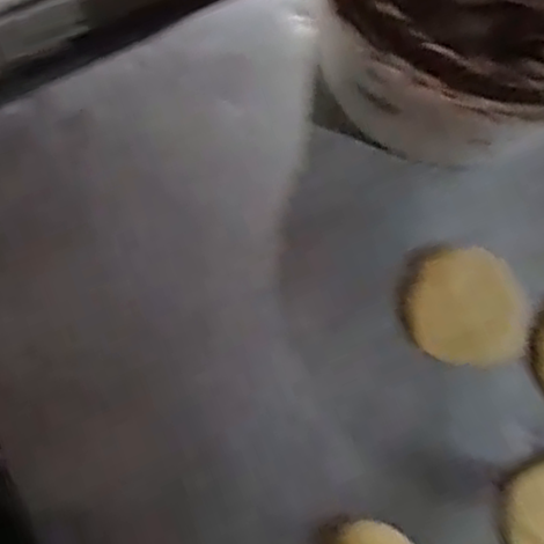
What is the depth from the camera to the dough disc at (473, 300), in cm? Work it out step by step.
Opposite edges: (401, 309), (530, 309)
Actual size across the line of sight ≈ 8.4 cm
Size in the image = 530 - 401 = 129 px
Focal length ≈ 820 px
Distance from the camera = focal length × actual size / size in the image = 820 × 8.4 / 129 = 53.4 cm
